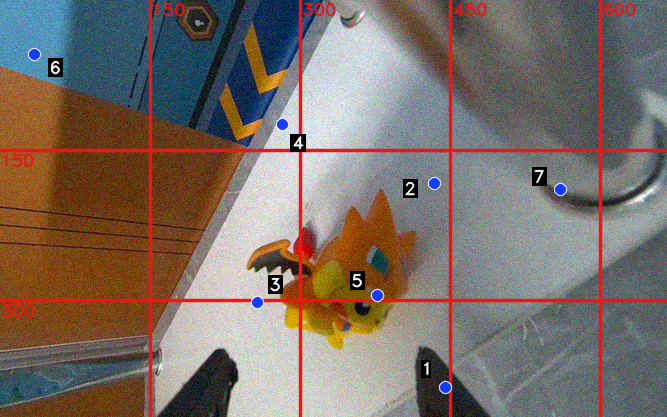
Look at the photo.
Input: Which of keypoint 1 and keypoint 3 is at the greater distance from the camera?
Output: keypoint 3
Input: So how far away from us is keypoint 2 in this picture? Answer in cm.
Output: ~12.8 centimeters
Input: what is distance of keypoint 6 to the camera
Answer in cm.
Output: ~29.3 centimeters
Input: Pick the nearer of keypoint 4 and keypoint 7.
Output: keypoint 7
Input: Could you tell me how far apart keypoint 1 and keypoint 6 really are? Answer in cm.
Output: ~45.8 centimeters
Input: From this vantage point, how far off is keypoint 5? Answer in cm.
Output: ~11.0 centimeters
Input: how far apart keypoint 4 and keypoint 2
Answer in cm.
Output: ~14.8 centimeters
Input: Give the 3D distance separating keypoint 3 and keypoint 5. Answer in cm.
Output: ~14.3 centimeters
